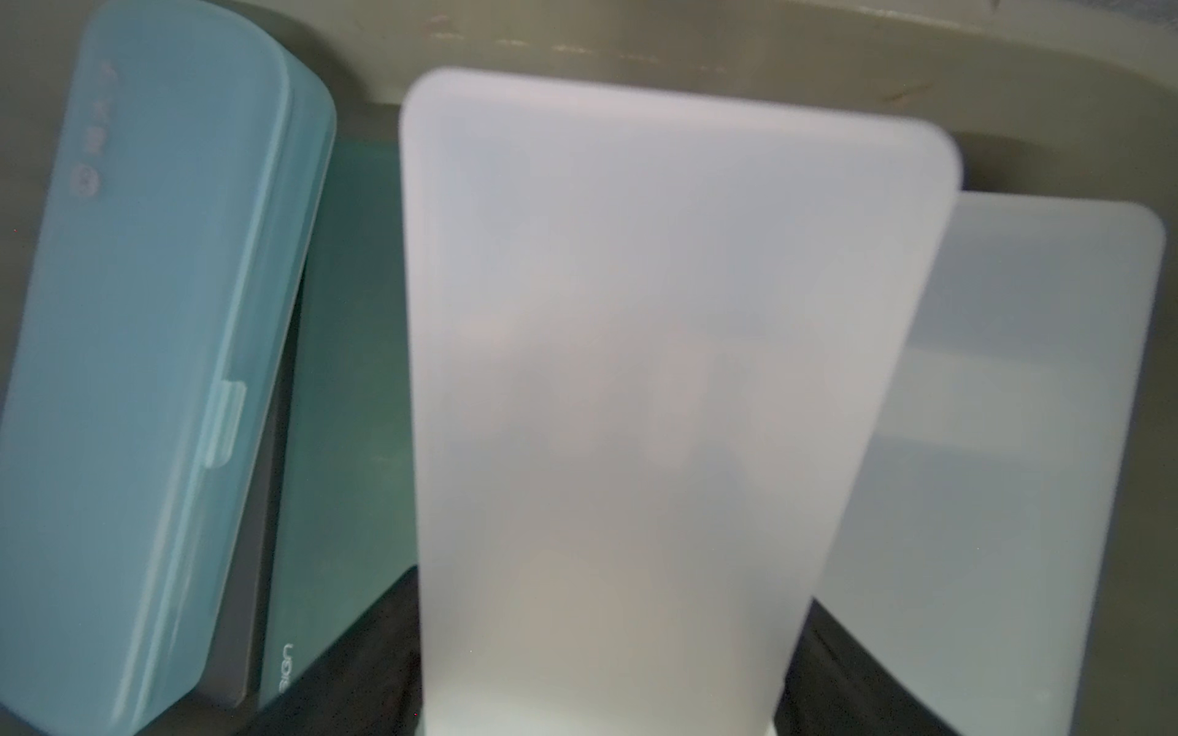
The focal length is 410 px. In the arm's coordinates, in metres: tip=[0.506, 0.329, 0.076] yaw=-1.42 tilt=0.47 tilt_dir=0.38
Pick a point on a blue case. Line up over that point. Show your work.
Blue case: at (198, 131)
Going straight down, the gripper lands at: (610, 512)
Error right in the image ≈ -0.108 m
Error up in the image ≈ 0.106 m
Image right, in the arm's axes = (cos(yaw), sin(yaw)) = (cos(-1.42), sin(-1.42)) = (0.150, -0.989)
Image up, in the arm's axes = (-sin(yaw), cos(yaw)) = (0.989, 0.150)
Move = error right * image right + error up * image up = -0.108 * (0.150, -0.989) + 0.106 * (0.989, 0.150) = (0.089, 0.123) m
Target = tip + move = (0.506, 0.329) + (0.089, 0.123) = (0.595, 0.452) m
Length of the move = sqrt(0.089^2 + 0.123^2) = 0.152 m
Lined up to begin with (within 0.02 m)? 0.152 >= 0.02, so no
